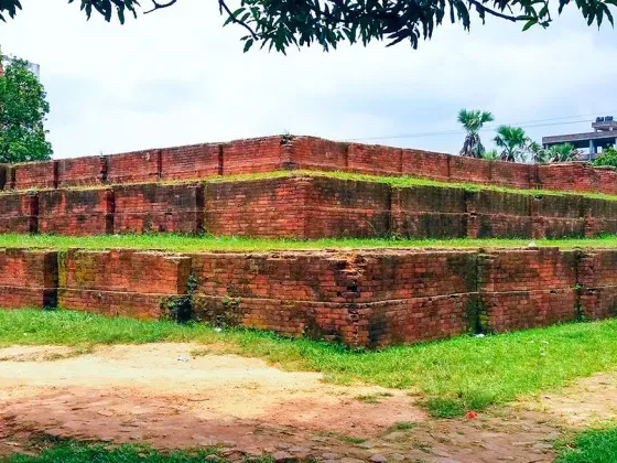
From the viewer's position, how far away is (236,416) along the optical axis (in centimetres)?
499

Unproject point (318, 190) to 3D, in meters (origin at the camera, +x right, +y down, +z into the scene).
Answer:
(0.13, -0.53, 9.47)

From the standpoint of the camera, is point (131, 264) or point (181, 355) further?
point (131, 264)

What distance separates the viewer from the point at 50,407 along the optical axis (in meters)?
5.12

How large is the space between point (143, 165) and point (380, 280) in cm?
701

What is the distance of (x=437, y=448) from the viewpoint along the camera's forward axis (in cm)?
442

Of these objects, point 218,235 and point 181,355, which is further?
point 218,235

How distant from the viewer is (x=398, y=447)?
441 cm

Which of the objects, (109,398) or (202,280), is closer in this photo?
(109,398)

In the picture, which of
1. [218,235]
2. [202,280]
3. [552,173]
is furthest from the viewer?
[552,173]

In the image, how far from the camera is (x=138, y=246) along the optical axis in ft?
31.5

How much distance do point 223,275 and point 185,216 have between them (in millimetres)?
3017

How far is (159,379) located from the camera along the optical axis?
6.10m

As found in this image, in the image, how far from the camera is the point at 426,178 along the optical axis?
13207 mm

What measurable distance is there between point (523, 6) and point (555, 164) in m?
14.2

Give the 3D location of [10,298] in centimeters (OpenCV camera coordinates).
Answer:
(-431, 97, 1035)

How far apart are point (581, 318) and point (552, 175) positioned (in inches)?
290

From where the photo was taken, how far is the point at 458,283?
829cm

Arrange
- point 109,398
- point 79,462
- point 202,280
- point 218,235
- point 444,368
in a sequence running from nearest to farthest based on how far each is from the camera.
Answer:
point 79,462
point 109,398
point 444,368
point 202,280
point 218,235

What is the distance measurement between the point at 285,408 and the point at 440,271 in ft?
10.8

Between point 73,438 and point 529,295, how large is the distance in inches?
249

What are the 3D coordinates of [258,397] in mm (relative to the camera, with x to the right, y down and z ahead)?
(-380, 1257, 5534)

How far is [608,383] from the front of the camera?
6373mm
